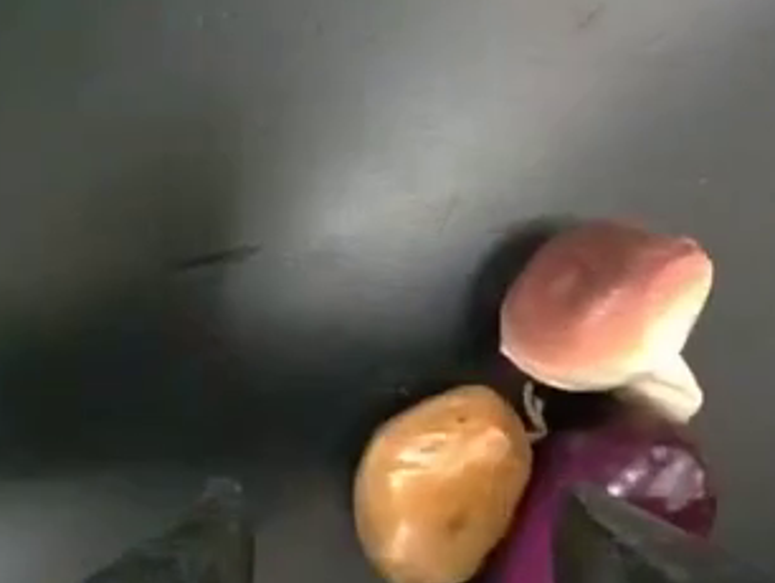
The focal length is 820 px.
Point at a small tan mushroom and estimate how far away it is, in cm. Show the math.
Pixel: (444, 465)
Endpoints: (357, 534), (529, 448)
Size in pixels = √((529 - 357)² + (534 - 448)²) = 192 px
Physical size ≈ 2.8 cm
Depth = focal length · physical size / size in pixels = 820 · 2.8 / 192 = 12.0 cm
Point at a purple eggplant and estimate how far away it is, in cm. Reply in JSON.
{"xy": [631, 454], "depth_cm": 11.7}
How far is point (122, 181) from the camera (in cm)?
11.9
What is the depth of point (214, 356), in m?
0.126
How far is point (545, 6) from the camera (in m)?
0.124
